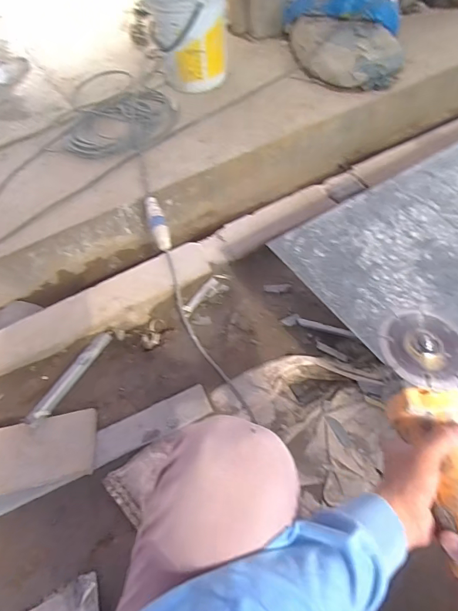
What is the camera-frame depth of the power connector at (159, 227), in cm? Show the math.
Opposite edges: (147, 197), (167, 251)
Actual span parallel to the image plane ≈ 18.0 cm
Apparent span = √((167 − 147)² + (251 − 197)²) = 58 px
Focal length ≈ 380 px
Distance from the camera = focal length × actual span ÷ apparent span = 380 × 18.0 ÷ 58 = 117.9 cm
